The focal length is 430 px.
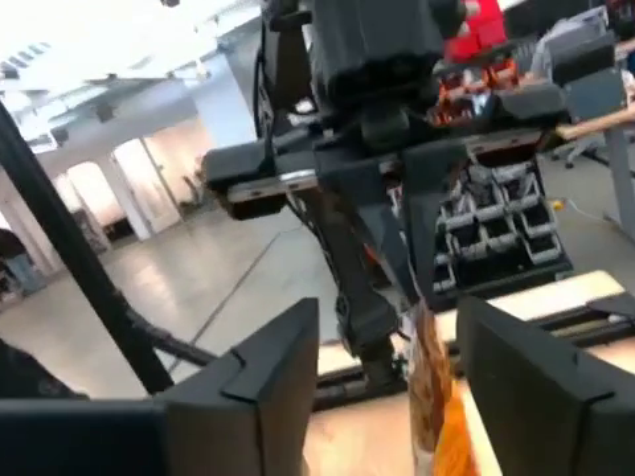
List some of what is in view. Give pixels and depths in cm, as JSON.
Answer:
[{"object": "packet", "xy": [430, 384], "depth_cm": 16.4}]

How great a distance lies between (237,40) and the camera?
17.385 feet

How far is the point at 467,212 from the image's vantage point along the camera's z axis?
212.1 cm

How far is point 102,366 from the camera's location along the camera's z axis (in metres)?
3.029

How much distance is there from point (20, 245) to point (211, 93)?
2686 mm

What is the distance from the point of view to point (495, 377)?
8.2 cm

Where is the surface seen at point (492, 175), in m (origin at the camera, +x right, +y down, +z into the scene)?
(0.882, -0.316, 2.090)

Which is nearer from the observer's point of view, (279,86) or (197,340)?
(279,86)

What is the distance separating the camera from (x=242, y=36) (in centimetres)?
530.6

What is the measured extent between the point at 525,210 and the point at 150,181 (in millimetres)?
4402

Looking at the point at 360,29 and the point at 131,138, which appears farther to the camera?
the point at 131,138

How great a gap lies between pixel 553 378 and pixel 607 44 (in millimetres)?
2270

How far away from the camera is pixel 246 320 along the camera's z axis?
3.152m

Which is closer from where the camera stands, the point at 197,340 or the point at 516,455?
the point at 516,455

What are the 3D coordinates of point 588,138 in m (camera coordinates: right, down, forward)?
(2.434, -0.900, 3.667)

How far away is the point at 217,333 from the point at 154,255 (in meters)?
2.749

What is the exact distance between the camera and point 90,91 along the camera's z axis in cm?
488.4

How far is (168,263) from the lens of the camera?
217.80 inches
